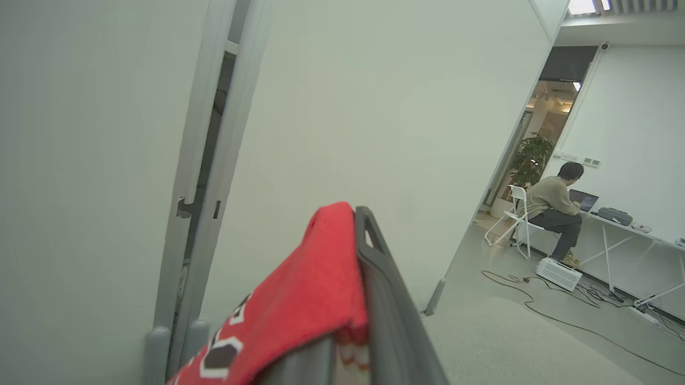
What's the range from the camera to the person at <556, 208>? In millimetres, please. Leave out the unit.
2653
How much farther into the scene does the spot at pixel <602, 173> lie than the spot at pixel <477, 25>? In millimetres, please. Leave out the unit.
2129
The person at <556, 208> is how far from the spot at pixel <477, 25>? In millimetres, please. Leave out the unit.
2788
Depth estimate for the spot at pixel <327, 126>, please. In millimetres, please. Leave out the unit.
534
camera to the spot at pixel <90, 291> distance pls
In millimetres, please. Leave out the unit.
398
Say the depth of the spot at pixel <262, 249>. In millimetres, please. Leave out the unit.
554
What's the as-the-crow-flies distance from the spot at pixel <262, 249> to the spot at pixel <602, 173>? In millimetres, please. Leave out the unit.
3819
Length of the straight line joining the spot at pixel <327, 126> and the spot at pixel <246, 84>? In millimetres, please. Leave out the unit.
173
